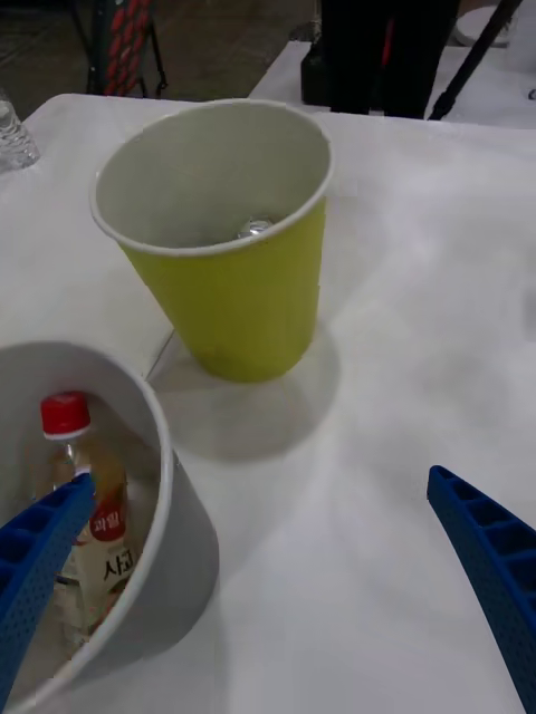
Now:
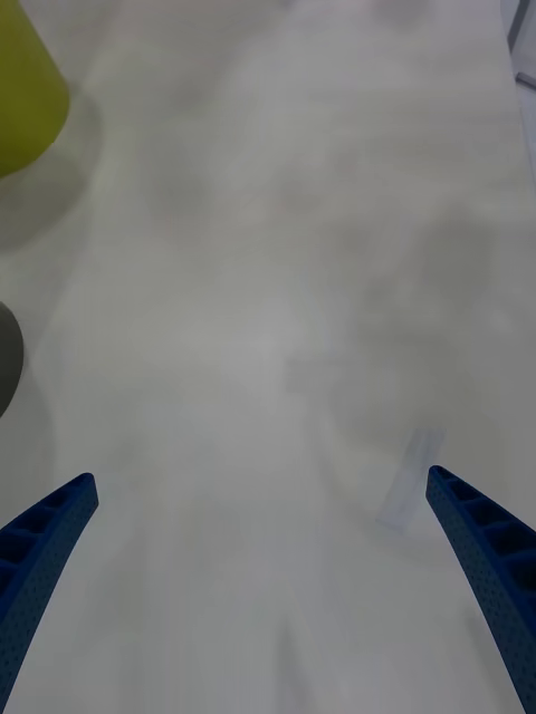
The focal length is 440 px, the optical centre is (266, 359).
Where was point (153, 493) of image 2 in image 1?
out of view
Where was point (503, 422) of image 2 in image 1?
out of view
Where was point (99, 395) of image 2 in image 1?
[283, 667]
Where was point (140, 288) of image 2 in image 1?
[345, 563]
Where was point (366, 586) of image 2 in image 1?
out of view
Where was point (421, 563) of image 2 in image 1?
out of view
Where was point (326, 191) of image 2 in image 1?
out of view
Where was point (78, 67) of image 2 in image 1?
[325, 307]
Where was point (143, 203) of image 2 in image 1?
[363, 471]
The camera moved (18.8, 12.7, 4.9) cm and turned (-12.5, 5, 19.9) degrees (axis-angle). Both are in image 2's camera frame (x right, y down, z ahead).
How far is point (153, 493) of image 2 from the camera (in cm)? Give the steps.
Same point in image 1: out of view, so can't triangulate
Depth by eye ≈ 32.3 cm
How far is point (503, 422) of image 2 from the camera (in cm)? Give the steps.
Same point in image 1: out of view, so can't triangulate
Depth by eye ≈ 29.1 cm
